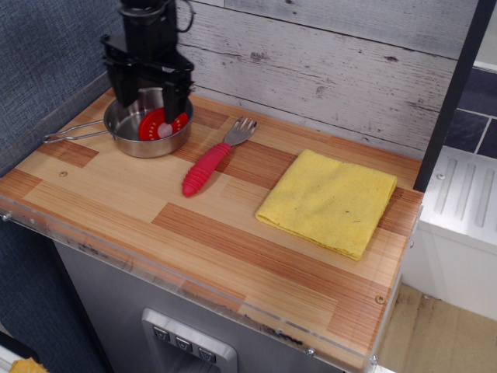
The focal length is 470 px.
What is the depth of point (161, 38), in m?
0.43
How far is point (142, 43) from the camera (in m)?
0.42
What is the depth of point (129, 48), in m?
0.43
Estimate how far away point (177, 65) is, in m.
0.43
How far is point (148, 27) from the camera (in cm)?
40.9
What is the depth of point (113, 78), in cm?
46.5
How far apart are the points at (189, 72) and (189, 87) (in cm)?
1.4
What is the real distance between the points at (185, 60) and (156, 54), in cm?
2.7
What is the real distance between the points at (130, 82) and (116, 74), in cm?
2.5
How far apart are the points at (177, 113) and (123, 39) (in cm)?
8.7
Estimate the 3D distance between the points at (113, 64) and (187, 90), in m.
0.08
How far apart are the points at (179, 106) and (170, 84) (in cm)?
4.2
